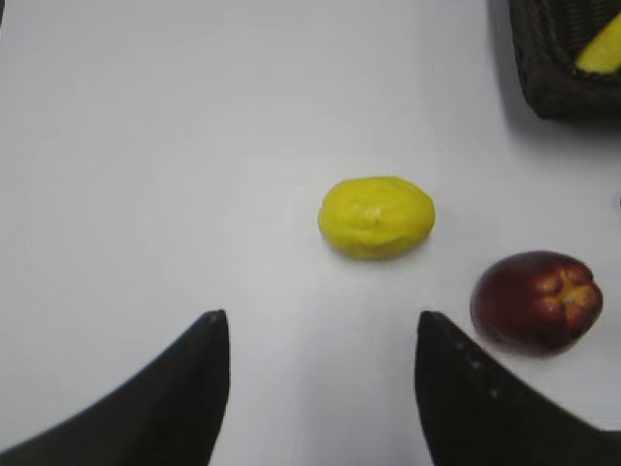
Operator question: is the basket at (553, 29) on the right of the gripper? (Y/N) Y
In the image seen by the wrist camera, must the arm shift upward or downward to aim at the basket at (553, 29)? Head up to aim at the basket at (553, 29).
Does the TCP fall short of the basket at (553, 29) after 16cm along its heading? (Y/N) Y
